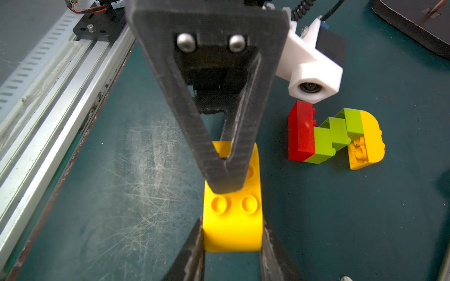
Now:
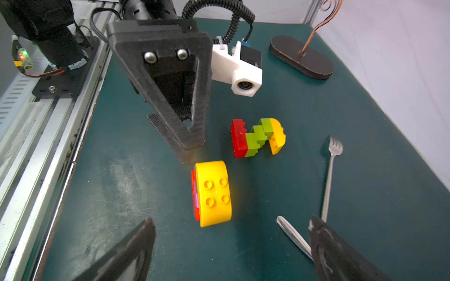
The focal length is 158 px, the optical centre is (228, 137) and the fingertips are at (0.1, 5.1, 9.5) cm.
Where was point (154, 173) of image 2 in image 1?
[175, 153]
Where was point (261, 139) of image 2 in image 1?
[340, 142]
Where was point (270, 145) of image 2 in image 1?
[349, 152]
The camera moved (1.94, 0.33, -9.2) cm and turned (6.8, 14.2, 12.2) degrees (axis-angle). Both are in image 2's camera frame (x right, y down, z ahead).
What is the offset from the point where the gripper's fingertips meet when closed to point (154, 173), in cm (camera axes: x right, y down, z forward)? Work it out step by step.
Match in image 1: (175, 153)
Lens distortion: small
With the camera's turn undone = (175, 153) rotated by (-6.8, -14.2, -12.2) degrees = (132, 193)
Disparity in x = 132 - 154 = -22 px
Pixels from centre = 132 - 228 = -96 px
Depth = (focal length * move right - pixels from centre * move ahead) / disparity = (158 * 1.94 - (-96) * (-9.2)) / (-22) = (306.52 - 883.2) / (-22) = -576.68 / (-22) = 26.2 cm
Right of the camera ~ -12.2 cm
Down from the camera ~ 5.5 cm
From the fingertips = (right, down, depth) - fingertips = (-12.2, 5.5, 26.2) - (0.1, 5.1, 9.5) = (-12.3, 0.4, 16.7) cm
If I closed now, would that point be between the fingertips? no
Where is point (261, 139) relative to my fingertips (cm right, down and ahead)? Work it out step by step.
Match in image 1: (340, 142)
Lens distortion: small
With the camera's turn undone = (340, 142) rotated by (-6.8, -14.2, -12.2) degrees = (290, 142)
Disparity in x = 290 - 261 = 29 px
Pixels from centre = 290 - 228 = 62 px
Depth = (focal length * move right - pixels from centre * move ahead) / disparity = (158 * 1.94 - 62 * (-9.2)) / 29 = (306.52 - (-570.4)) / 29 = 876.92 / 29 = 30.2 cm
Right of the camera = (x - centre x) * depth / focal length = (261 - 228) * 30.2 / 158 = 6.3 cm
Down from the camera = (y - centre y) * depth / focal length = (139 - 137) * 30.2 / 158 = 0.4 cm
From the fingertips = (right, down, depth) - fingertips = (6.3, 0.4, 30.2) - (0.1, 5.1, 9.5) = (6.2, -4.7, 20.7) cm
If I closed now, would that point be between the fingertips? no
